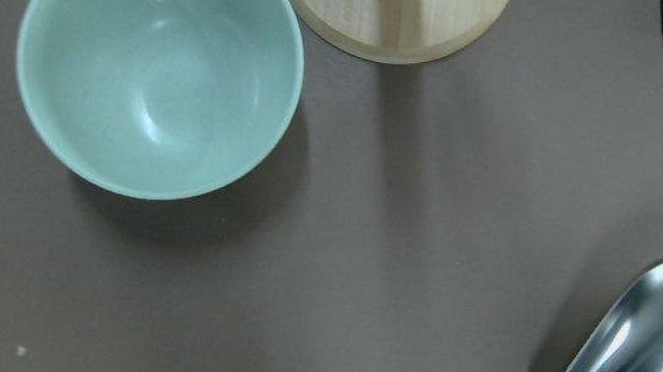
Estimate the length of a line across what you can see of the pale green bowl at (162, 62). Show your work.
Real span ≈ 13.3 cm
Opposite edges: (18, 78), (301, 78)
Span in the image = 301 - 18 = 283 px
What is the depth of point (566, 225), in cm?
35.0
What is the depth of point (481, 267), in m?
0.346
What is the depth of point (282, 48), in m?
0.294
